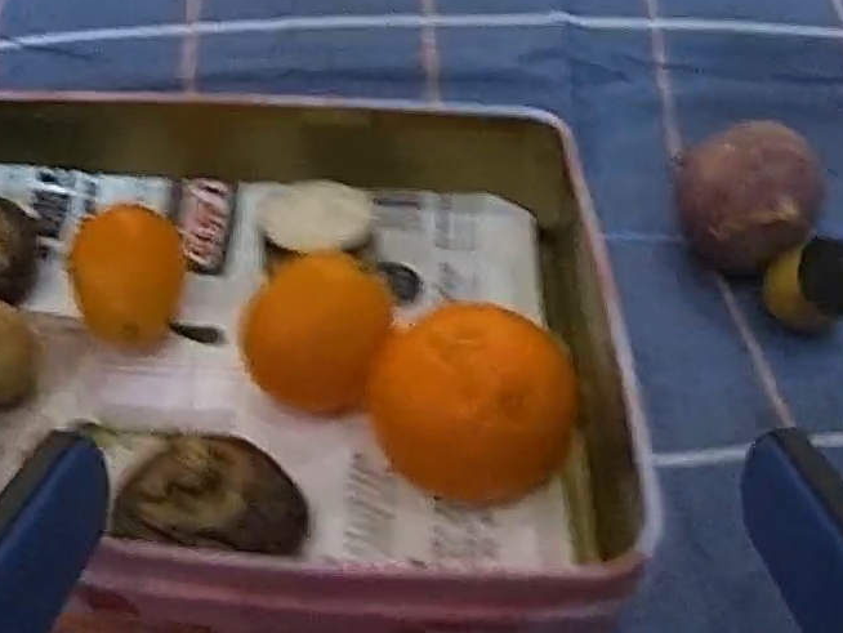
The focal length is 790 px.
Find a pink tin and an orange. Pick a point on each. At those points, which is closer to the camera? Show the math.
Pink tin: pixel (249, 616), depth ≈ 11.6 cm
Orange: pixel (471, 395), depth ≈ 15.7 cm
Depths: 11.6 < 15.7
Closer to the camera: pink tin
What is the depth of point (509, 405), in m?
0.16
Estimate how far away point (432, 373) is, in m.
0.16
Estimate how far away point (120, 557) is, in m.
0.11
